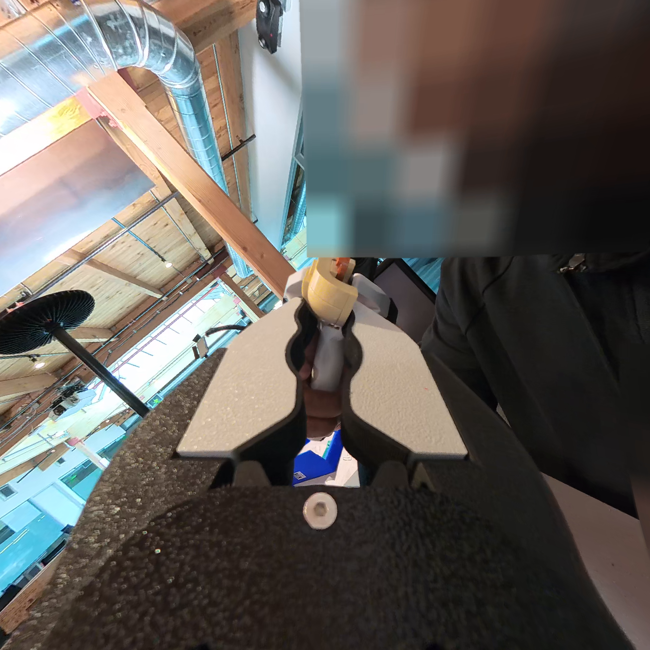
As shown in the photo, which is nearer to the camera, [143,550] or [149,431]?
[143,550]

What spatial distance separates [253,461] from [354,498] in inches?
1.04

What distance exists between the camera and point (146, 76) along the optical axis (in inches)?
69.48

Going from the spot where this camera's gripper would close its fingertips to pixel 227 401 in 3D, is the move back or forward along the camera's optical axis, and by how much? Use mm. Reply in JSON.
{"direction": "back", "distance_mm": 69}

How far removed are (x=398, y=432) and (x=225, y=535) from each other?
0.04 metres

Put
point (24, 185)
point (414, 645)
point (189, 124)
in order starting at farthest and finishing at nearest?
1. point (189, 124)
2. point (24, 185)
3. point (414, 645)

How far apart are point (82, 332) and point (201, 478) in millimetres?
6173

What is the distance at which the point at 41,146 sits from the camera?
161.0 cm

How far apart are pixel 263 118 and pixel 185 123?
1.21 meters

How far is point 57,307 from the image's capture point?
1209 mm

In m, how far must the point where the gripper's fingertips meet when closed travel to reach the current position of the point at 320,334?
0.06

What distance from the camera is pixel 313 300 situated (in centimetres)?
12.0

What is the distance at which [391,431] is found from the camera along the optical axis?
0.07 metres

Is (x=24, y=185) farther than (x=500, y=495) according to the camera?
Yes

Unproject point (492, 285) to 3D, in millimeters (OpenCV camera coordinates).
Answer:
(201, -48, 328)

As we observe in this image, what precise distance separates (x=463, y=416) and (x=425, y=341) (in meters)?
0.40

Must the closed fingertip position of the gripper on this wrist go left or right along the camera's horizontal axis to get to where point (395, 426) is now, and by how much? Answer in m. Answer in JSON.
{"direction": "right", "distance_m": 0.019}

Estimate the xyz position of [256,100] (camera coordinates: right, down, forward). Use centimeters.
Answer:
(-68.4, -225.2, 273.4)

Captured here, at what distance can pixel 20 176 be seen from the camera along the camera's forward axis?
5.250 ft

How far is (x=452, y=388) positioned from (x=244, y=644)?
0.07 m

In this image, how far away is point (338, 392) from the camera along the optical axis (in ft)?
0.69

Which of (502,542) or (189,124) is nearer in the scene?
(502,542)

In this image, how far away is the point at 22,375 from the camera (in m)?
4.60

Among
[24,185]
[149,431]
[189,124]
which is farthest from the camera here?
[189,124]

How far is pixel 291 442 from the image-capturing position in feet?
0.24

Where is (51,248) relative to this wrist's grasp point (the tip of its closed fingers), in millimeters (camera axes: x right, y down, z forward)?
(-1622, -444, 1474)

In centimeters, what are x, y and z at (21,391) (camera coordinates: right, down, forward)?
(-485.2, 106.5, 436.5)
